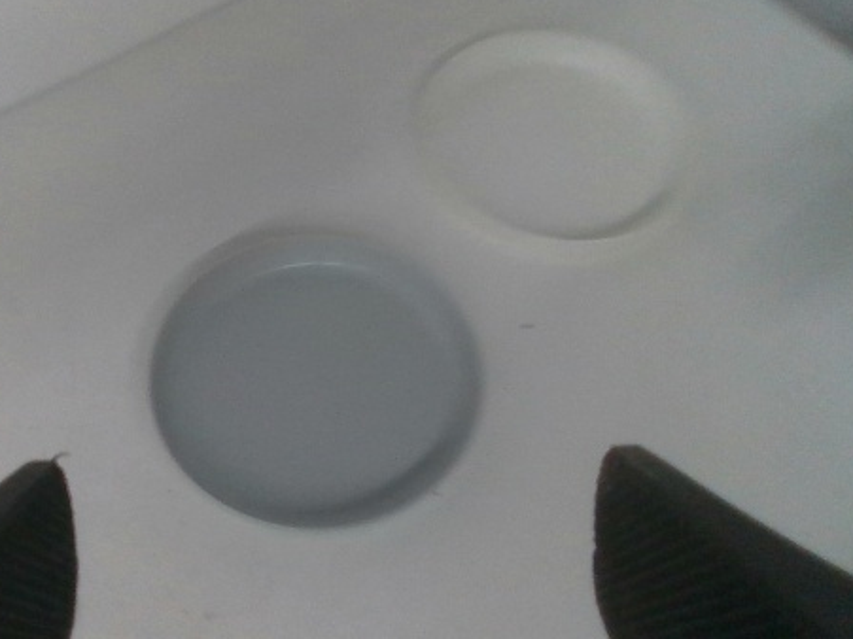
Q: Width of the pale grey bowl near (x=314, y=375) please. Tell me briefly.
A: About 190 mm across.
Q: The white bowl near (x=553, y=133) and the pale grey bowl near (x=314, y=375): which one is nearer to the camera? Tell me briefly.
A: The pale grey bowl, I think.
